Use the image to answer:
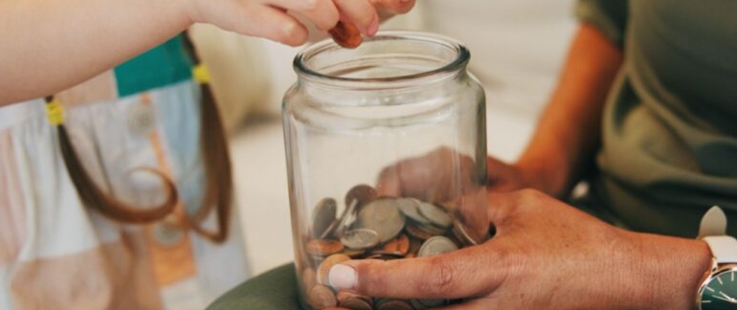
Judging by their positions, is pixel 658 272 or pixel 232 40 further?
pixel 232 40

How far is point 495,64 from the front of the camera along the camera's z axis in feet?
4.99

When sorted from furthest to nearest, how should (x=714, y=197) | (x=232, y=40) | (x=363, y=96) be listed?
(x=232, y=40), (x=714, y=197), (x=363, y=96)

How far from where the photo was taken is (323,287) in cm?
73

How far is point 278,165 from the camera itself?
1.39 meters

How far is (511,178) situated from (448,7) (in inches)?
23.8

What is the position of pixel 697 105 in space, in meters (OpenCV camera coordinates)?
(0.32, -0.05, 0.93)

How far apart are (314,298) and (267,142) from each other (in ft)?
2.41

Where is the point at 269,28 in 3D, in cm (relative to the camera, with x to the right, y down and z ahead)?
(-7, -8, 65)

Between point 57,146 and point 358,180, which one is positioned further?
point 57,146

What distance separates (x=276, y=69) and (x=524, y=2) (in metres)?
0.39

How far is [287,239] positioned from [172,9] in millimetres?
562

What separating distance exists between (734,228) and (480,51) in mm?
701

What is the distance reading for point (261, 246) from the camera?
47.7 inches

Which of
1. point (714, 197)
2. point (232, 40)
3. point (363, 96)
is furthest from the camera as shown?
point (232, 40)

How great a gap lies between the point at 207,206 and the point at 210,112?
0.10 metres

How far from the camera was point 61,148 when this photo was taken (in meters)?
0.91

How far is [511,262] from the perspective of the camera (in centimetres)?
72

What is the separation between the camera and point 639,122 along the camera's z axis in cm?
100

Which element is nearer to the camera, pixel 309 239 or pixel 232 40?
pixel 309 239

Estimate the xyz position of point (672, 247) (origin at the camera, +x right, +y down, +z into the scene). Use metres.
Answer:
(0.24, 0.07, 0.77)

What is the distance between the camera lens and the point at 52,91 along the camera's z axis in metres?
0.78

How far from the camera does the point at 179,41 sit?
990 mm
